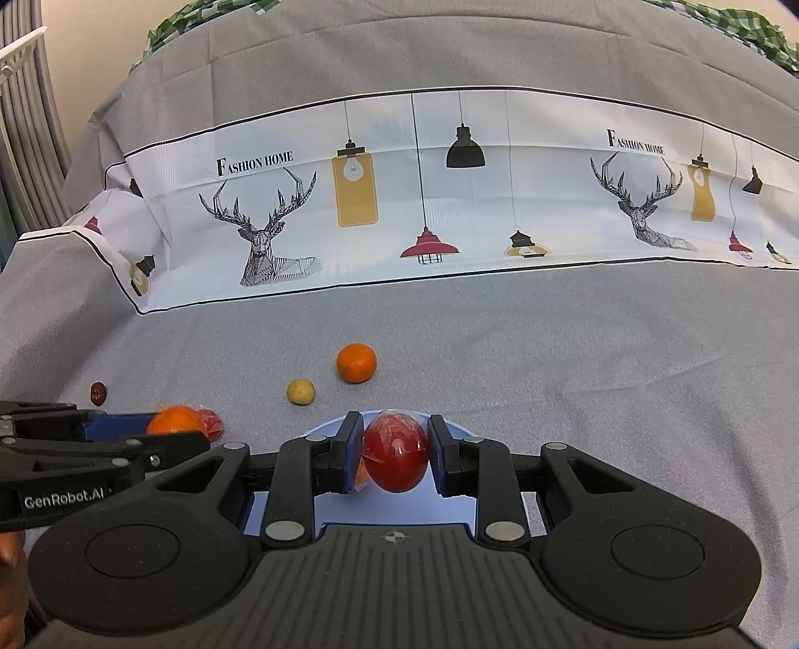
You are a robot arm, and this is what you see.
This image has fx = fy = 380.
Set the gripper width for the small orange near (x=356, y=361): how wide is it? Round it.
0.04 metres.
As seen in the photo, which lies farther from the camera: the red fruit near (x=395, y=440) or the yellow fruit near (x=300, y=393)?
The yellow fruit.
